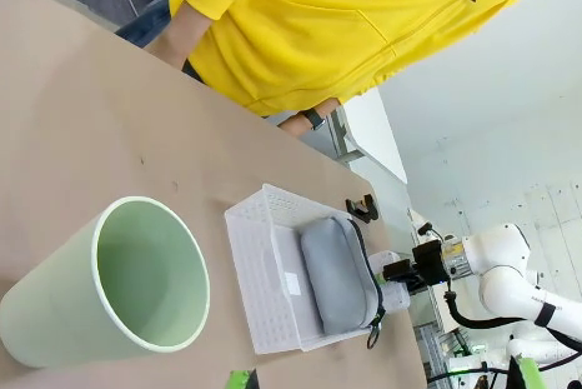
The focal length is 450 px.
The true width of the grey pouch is 9.8 centimeters.
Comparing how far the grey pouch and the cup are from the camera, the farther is the grey pouch.
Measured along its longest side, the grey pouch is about 18.0 centimeters.
